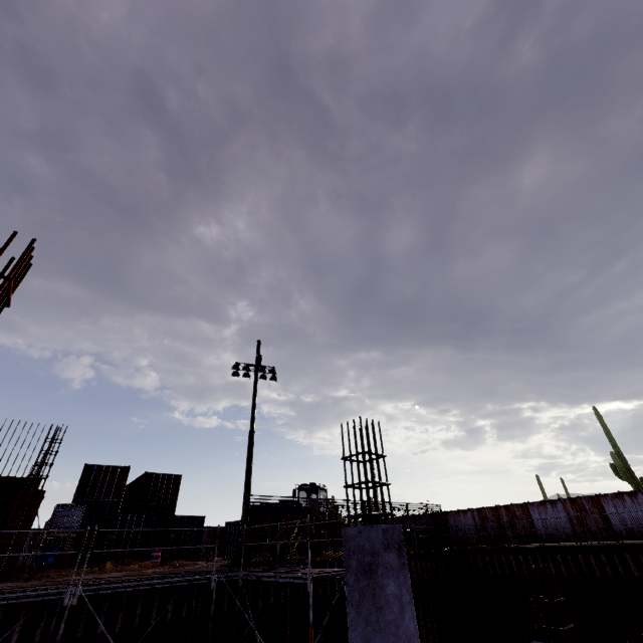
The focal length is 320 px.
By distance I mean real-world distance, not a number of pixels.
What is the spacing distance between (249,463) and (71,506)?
29.7 feet

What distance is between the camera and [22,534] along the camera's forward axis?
12.5m

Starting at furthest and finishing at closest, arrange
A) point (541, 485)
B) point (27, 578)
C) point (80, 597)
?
point (541, 485)
point (27, 578)
point (80, 597)

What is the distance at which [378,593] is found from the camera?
153 inches

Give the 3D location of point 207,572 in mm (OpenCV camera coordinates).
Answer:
(-3896, 8564, 10984)

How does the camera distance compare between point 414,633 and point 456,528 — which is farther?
point 456,528

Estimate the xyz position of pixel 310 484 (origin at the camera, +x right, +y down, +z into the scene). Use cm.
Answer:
(-76, 1180, 2323)

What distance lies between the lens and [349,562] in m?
4.33

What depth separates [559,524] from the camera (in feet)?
64.0

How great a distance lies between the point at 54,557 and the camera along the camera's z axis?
14883mm

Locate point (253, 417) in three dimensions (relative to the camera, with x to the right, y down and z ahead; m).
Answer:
(-3.72, 5.26, 17.62)

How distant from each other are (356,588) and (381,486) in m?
1.25

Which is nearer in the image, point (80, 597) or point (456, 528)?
point (80, 597)

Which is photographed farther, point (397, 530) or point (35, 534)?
point (35, 534)

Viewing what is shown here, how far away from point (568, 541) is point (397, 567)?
22.3m

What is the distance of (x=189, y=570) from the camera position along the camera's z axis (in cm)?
1212

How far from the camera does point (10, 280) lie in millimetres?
2934

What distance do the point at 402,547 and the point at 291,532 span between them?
1327cm

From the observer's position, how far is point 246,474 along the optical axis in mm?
15938

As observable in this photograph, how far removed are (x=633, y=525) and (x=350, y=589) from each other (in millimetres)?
22168

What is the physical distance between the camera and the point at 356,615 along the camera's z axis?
3996mm

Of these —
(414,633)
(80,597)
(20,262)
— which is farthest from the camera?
(80,597)

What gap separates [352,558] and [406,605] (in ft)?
2.64
